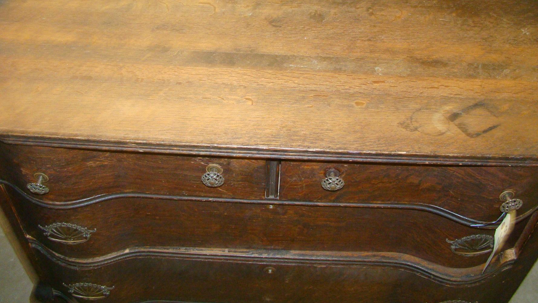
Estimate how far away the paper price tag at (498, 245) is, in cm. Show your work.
Edges: (516, 215), (483, 269)
True size ~ 14.0 cm
Size in the image = sqrt((516 - 483)**2 + (269 - 215)**2) = 63 px
Focal length ~ 530 px
Distance = focal length * true size / size in the image = 530 * 14.0 / 63 = 117.8 cm
